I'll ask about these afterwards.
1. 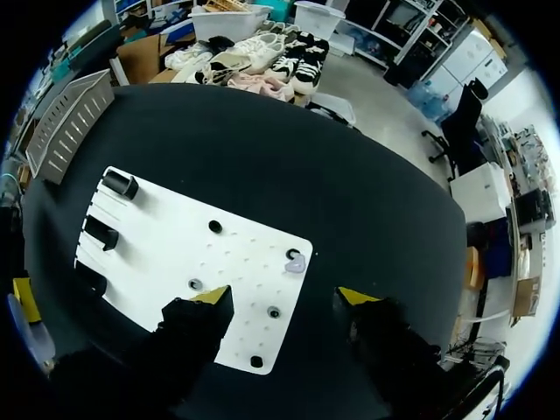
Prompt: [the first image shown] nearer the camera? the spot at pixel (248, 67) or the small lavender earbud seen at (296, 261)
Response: the small lavender earbud seen at (296, 261)

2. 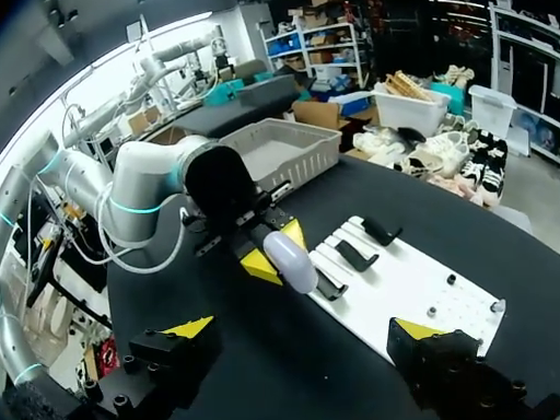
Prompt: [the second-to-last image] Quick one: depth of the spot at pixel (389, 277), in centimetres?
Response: approx. 20.6 centimeters

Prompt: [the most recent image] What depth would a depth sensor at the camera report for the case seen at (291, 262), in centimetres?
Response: approx. 16.6 centimeters

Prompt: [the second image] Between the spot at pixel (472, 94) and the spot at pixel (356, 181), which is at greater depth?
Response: the spot at pixel (472, 94)

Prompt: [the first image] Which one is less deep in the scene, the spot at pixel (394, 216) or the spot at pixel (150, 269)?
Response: the spot at pixel (150, 269)

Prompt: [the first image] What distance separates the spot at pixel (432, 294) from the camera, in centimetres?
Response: approx. 21.5 centimeters

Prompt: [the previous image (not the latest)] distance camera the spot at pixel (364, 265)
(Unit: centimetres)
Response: approx. 20.3 centimeters

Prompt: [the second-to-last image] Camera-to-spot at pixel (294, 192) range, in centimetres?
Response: approx. 20.8 centimeters

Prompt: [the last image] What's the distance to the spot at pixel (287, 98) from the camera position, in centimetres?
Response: approx. 141.6 centimeters

